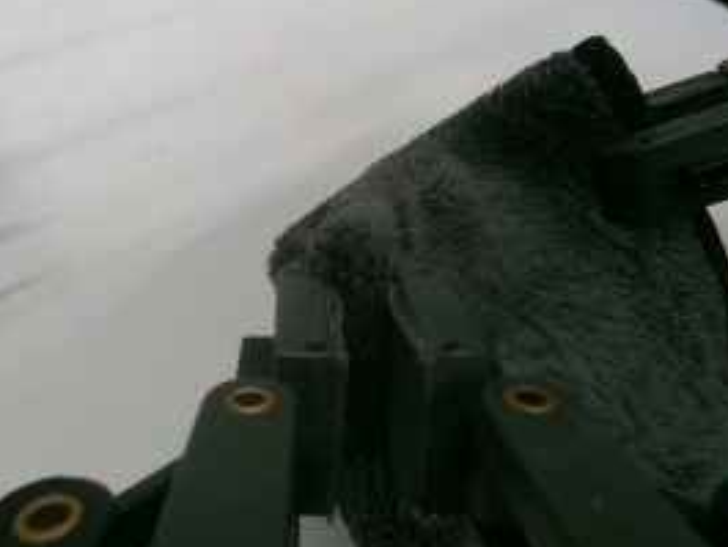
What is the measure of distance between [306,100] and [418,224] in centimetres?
17.0

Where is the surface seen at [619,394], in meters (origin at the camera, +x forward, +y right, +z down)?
(0.161, 0.065, 0.031)

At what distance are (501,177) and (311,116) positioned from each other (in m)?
0.137

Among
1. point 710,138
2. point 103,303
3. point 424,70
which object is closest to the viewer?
point 710,138

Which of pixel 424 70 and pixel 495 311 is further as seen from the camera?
pixel 424 70

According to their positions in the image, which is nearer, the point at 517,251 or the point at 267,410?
the point at 267,410

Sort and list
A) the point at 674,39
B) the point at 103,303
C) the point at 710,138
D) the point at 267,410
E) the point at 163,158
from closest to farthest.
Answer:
the point at 267,410
the point at 710,138
the point at 103,303
the point at 163,158
the point at 674,39

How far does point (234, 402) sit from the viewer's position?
6.9 cm

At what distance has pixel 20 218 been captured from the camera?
0.203m

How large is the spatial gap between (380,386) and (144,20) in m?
0.268

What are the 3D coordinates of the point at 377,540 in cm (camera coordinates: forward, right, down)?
(10.1, 0.2, 4.5)

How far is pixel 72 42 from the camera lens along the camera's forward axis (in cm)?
26.7

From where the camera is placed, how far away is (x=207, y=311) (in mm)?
201

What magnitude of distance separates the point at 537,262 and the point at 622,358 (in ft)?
0.108

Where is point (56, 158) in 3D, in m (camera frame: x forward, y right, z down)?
(0.223, -0.122, -0.046)

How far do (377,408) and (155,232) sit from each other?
0.479 feet

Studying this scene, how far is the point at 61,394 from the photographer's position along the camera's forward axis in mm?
171

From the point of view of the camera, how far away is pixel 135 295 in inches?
7.78

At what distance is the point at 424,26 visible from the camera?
0.352 metres

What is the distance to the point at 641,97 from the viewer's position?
162 millimetres

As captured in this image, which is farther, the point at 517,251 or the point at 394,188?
the point at 517,251

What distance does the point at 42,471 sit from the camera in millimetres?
157

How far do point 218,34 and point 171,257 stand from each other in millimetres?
147
